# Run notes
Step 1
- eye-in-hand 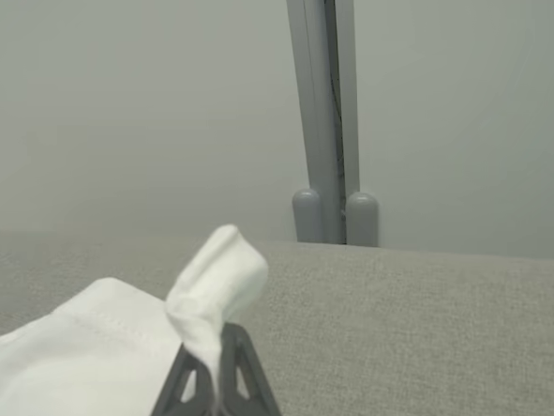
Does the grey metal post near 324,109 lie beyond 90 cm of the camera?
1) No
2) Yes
1
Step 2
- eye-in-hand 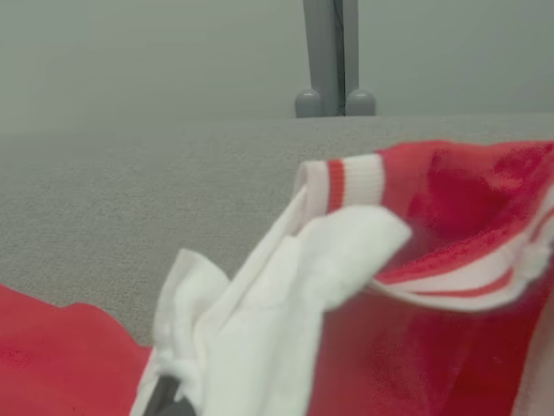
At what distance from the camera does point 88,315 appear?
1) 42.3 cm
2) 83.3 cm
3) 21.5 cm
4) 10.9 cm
3
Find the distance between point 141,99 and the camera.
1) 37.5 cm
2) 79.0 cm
2
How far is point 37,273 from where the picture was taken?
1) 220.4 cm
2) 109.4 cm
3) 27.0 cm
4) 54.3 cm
3
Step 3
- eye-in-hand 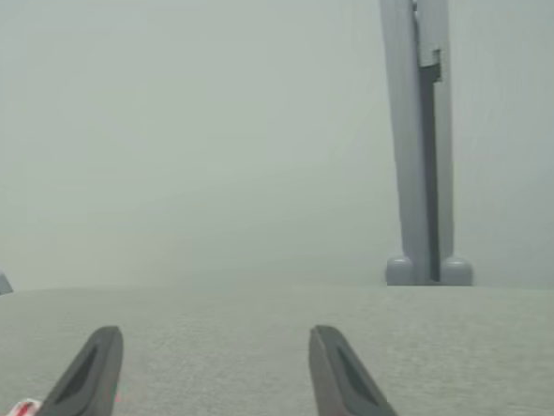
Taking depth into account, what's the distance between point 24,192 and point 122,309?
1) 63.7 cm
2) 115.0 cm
1
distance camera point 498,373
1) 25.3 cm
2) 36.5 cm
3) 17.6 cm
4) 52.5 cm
1
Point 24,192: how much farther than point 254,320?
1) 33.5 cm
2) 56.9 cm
2
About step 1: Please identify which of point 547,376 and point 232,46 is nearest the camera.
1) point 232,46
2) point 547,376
2
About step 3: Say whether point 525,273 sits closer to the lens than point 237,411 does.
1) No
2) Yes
1
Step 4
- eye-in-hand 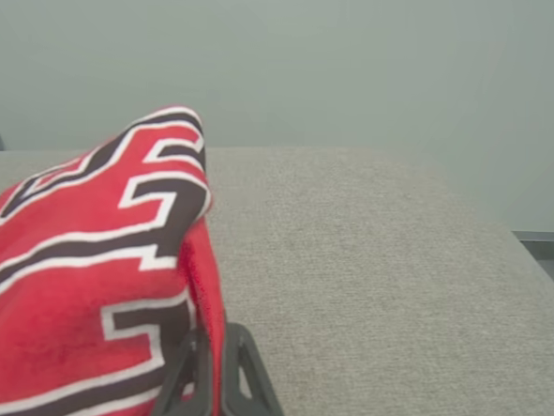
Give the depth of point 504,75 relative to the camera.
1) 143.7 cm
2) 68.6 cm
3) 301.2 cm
2
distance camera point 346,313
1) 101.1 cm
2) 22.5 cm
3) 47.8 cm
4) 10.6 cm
2
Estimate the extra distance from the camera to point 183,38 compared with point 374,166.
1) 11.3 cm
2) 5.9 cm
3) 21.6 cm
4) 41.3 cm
3
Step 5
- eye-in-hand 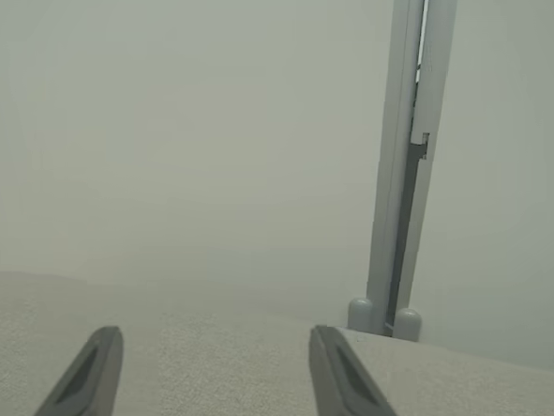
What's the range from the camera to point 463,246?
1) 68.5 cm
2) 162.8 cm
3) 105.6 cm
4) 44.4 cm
1
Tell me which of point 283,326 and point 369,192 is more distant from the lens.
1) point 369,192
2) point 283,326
1
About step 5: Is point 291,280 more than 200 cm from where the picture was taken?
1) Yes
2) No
2
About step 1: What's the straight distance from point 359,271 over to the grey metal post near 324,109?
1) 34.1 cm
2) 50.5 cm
1
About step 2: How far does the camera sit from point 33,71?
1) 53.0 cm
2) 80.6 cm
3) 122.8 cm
2
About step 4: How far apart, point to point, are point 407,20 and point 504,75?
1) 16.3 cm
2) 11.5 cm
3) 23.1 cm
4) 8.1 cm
1
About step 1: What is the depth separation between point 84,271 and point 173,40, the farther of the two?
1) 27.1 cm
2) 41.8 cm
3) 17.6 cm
1
